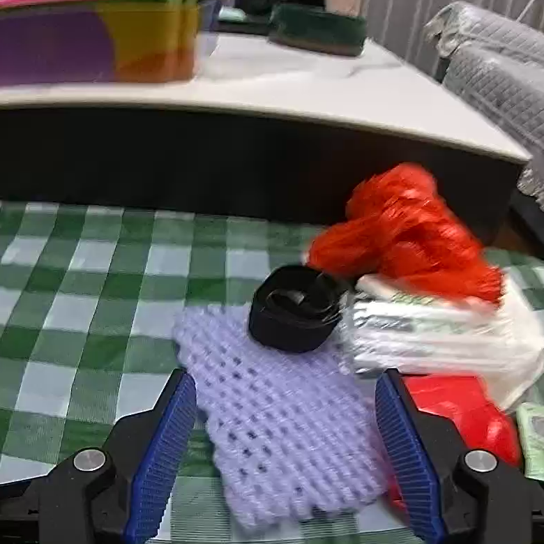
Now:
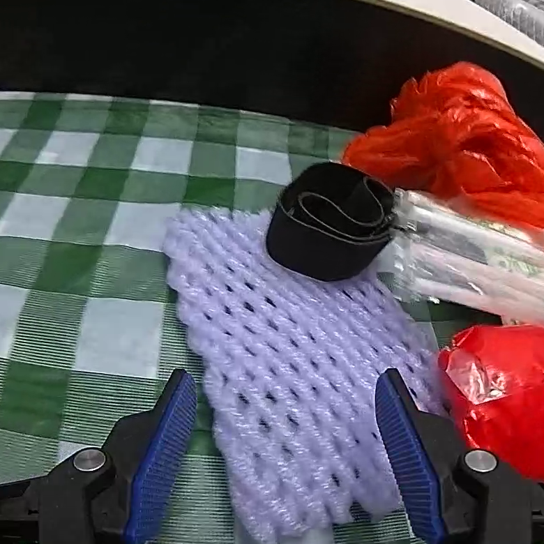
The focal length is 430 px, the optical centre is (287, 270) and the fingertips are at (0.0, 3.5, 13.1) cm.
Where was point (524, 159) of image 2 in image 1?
[443, 244]
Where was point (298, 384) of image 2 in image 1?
[271, 426]
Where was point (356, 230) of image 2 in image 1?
[312, 316]
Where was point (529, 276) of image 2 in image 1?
[452, 336]
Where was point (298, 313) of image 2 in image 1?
[271, 378]
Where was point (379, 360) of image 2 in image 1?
[331, 408]
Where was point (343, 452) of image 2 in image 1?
[303, 469]
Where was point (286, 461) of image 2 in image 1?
[261, 473]
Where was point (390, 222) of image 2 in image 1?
[339, 307]
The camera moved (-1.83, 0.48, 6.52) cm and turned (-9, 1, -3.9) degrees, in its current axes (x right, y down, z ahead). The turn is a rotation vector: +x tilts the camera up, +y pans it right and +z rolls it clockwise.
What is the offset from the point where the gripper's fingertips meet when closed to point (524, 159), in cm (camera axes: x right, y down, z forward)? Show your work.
Match in image 1: (443, 244)
Lens distortion: too large to triangulate
Estimated depth ≈ 17.3 cm
Right of the camera ≈ 10.9 cm
Down from the camera ≈ -5.1 cm
From the fingertips = (right, down, depth) − fingertips = (10.9, -5.1, 17.3) − (0.0, 3.5, 13.1) = (10.9, -8.6, 4.2) cm
If I closed now, would that point be between the fingertips? no
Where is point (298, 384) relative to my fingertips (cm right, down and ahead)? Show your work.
Match in image 1: (271, 426)
Lens distortion: small
With the camera's turn undone = (271, 426) rotated by (9, -1, 3.9) degrees = (256, 352)
Disparity in x = 256 − 298 = -42 px
Pixels from centre = 256 − 287 = -31 px
Depth = (focal length × move right − pixels from centre × move ahead) / disparity = (430 × (-1.83) − (-31) × 6.52) / (-42) = (-786.9 − (-202.12)) / (-42) = -584.78 / (-42) = 13.9 cm
Right of the camera = (x − centre x) × depth / focal length = (298 − 287) × 13.9 / 430 = 0.4 cm
Down from the camera = (y − centre y) × depth / focal length = (384 − 270) × 13.9 / 430 = 3.7 cm
From the fingertips = (right, down, depth) − fingertips = (0.4, 3.7, 13.9) − (0.0, 3.5, 13.1) = (0.4, 0.2, 0.8) cm
If I closed now, would that point be between the fingertips? maybe
